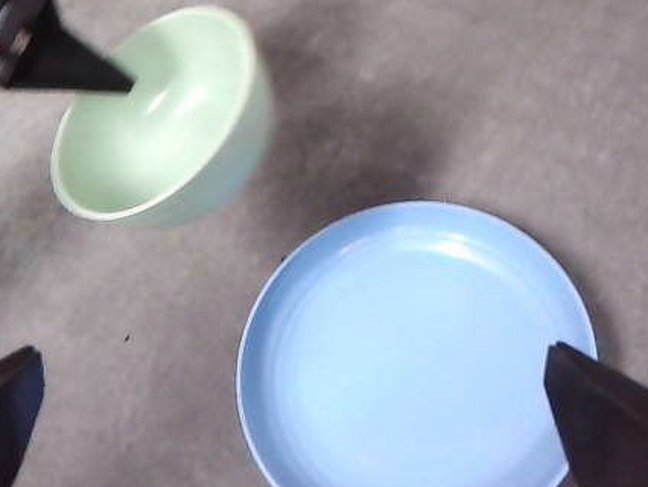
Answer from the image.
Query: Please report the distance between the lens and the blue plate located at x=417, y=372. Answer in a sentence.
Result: I'd say 40.7 centimetres.
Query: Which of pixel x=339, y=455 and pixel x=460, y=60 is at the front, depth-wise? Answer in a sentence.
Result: Pretty sure it's pixel x=339, y=455.
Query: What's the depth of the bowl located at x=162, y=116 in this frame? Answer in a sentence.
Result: I'd say 42.1 centimetres.
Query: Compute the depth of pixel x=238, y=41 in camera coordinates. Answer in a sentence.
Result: I'd say 36.9 centimetres.
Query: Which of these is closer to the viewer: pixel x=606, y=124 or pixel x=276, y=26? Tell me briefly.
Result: pixel x=606, y=124
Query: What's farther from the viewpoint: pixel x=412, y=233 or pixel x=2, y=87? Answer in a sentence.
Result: Pixel x=412, y=233 is farther.
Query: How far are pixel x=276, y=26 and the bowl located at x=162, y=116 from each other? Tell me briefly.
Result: Estimated: 21.5 centimetres.
